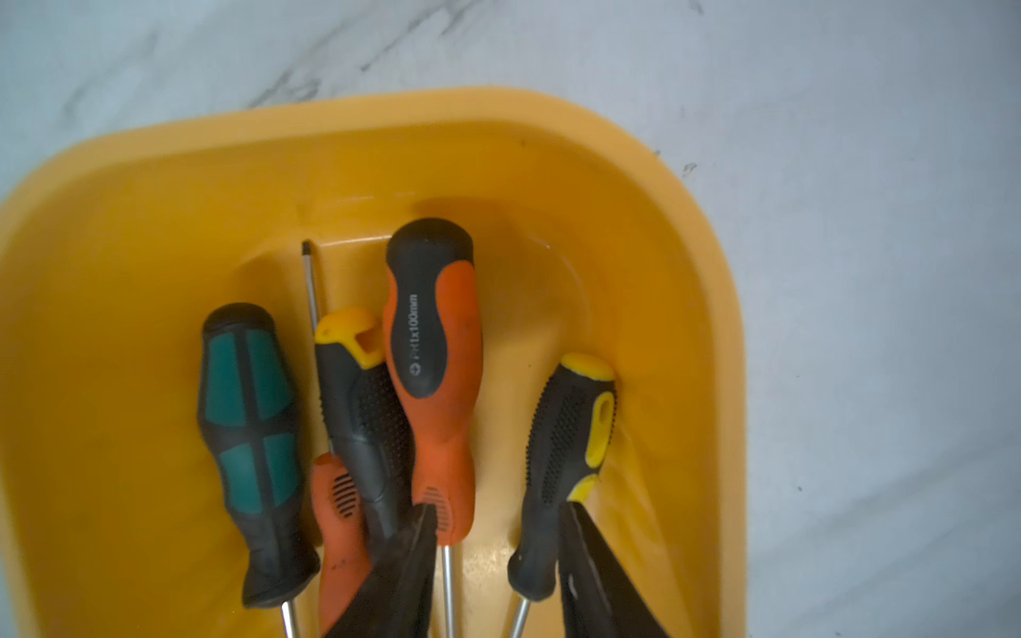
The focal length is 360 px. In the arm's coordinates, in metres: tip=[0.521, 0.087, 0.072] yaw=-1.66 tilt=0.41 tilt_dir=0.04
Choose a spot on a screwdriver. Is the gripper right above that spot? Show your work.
Screwdriver: at (572, 421)
Spot straight below the gripper: (505, 456)
Gap right in the image ~ 0.020 m
Gap up in the image ~ 0.020 m
Image right, in the arm's axes = (cos(yaw), sin(yaw)) = (cos(-1.66), sin(-1.66)) = (-0.089, -0.996)
Image up, in the arm's axes = (-sin(yaw), cos(yaw)) = (0.996, -0.089)
Move = gap right * image right + gap up * image up = 0.020 * (-0.089, -0.996) + 0.020 * (0.996, -0.089) = (0.018, -0.022) m
Goal = tip + move = (0.521, 0.087) + (0.018, -0.022) = (0.539, 0.065) m
Distance to move = sqrt(0.018**2 + (-0.022)**2) = 0.028 m
Lined up (within 0.02 m)? 0.028 >= 0.02, so no
